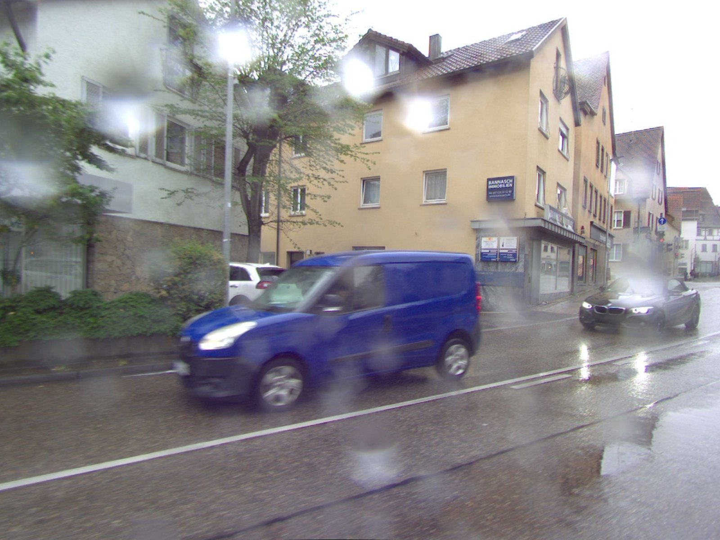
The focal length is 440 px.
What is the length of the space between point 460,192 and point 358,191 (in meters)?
4.89

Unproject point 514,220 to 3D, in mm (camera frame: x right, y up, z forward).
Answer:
(5462, 1671, 15935)

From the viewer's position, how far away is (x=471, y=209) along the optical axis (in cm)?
1704

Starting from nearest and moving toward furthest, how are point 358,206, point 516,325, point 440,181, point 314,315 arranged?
point 314,315, point 516,325, point 440,181, point 358,206

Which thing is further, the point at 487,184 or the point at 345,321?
the point at 487,184

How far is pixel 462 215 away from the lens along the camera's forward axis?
17222 mm

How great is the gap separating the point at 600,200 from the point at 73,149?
31949mm

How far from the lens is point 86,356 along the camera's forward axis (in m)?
6.68

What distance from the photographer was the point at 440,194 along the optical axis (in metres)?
18.0

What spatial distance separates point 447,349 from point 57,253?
32.6ft

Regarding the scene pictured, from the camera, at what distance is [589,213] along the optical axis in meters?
27.3

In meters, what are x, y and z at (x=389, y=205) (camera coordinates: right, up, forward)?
(1.23, 2.65, 19.07)

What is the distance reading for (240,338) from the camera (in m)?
4.97

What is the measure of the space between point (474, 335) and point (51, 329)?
20.5ft

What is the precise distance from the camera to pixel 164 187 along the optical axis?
1282 centimetres

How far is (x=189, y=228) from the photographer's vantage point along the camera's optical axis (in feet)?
46.0

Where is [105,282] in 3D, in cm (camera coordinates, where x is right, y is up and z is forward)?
(-654, -32, 1110)

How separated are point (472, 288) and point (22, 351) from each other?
6.64m

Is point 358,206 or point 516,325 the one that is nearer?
point 516,325

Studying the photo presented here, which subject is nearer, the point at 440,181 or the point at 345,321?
the point at 345,321

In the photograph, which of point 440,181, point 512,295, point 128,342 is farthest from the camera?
point 440,181

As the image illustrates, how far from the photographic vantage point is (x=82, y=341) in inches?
260

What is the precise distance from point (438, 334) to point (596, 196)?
91.9 ft
